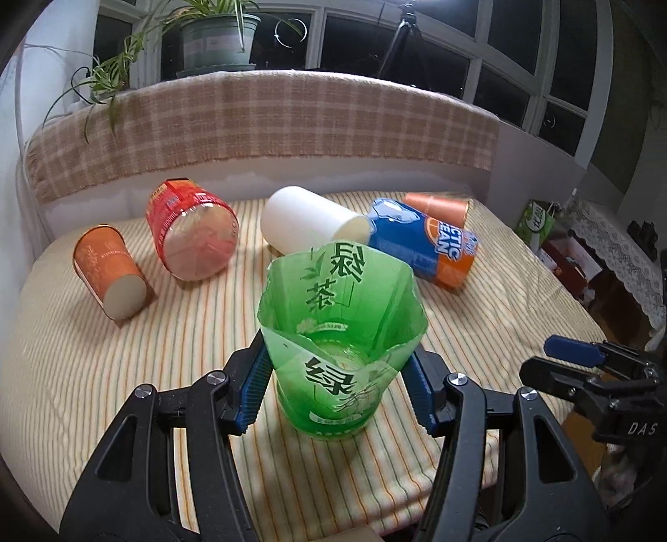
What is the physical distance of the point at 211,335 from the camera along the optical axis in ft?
0.65

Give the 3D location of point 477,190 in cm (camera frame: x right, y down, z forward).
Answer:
(35.3, -18.2, 54.3)

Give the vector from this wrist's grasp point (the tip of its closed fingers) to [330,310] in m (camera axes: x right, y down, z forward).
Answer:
(-0.002, -0.011, 0.001)

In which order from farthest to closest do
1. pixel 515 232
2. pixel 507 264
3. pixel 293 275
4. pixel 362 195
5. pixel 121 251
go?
pixel 515 232
pixel 362 195
pixel 507 264
pixel 121 251
pixel 293 275

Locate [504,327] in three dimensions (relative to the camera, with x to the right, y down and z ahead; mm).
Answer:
(189, 70, 234)

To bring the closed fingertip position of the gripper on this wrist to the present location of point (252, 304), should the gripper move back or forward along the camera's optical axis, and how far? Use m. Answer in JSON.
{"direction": "forward", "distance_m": 0.097}

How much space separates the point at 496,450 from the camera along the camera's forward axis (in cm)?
13.1

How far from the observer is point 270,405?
160 mm

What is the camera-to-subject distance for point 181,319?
0.20 metres

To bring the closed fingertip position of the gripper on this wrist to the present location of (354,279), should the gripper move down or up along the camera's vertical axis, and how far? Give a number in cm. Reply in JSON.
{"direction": "up", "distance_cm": 2.8}

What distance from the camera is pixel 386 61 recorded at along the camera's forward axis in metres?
0.35

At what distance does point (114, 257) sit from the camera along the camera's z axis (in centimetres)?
17.2

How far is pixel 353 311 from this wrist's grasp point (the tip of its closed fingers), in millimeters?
15

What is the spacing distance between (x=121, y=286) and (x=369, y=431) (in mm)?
234

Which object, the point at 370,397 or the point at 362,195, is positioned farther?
the point at 362,195

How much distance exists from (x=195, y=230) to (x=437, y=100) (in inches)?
16.96

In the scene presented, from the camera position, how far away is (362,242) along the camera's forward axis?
258 mm

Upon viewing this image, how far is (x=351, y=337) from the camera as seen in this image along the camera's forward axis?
0.14 metres

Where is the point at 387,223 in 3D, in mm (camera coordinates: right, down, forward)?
(54, -42, 259)

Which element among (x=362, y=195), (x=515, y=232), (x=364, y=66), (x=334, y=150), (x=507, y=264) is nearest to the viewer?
(x=507, y=264)

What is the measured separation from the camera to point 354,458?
0.14 metres

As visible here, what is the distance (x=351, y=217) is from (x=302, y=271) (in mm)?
118

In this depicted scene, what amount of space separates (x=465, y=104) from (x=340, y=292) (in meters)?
0.48

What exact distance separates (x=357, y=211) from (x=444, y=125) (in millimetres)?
247

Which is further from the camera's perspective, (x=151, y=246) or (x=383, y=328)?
(x=151, y=246)

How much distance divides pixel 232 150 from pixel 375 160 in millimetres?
238
